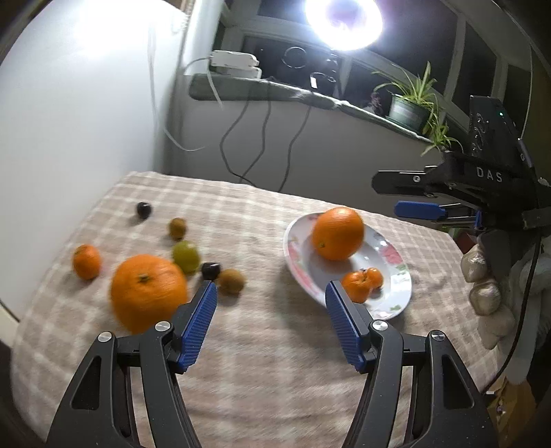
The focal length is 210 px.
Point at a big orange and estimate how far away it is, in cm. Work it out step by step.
Location: (337, 232)
Endpoints: (323, 213), (352, 254)
Size in the image = sqrt((352 - 323)^2 + (254 - 213)^2) = 50 px
Real size ≈ 6.1 cm
Distance from the camera = focal length * real size / size in the image = 210 * 6.1 / 50 = 25.6 cm
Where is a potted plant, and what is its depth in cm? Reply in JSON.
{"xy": [412, 108], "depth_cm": 52.2}
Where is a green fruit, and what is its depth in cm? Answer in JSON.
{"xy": [186, 255], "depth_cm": 20.6}
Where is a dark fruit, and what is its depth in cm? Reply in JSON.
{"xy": [209, 270], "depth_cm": 20.5}
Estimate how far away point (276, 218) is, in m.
0.325
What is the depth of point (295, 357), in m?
0.163
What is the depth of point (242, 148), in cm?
57.3
